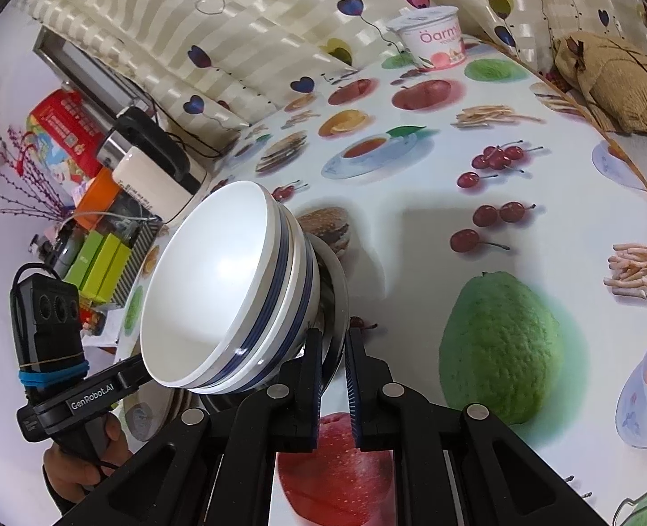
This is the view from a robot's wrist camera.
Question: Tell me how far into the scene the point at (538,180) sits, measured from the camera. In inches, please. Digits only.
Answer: 6.0

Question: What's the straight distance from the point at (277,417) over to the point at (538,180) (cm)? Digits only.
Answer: 22.0

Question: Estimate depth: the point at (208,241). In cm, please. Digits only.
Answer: 16.9

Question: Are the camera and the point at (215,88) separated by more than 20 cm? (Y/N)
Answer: Y.

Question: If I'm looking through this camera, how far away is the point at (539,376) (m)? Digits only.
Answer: 0.103

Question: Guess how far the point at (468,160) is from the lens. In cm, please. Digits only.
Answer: 19.9

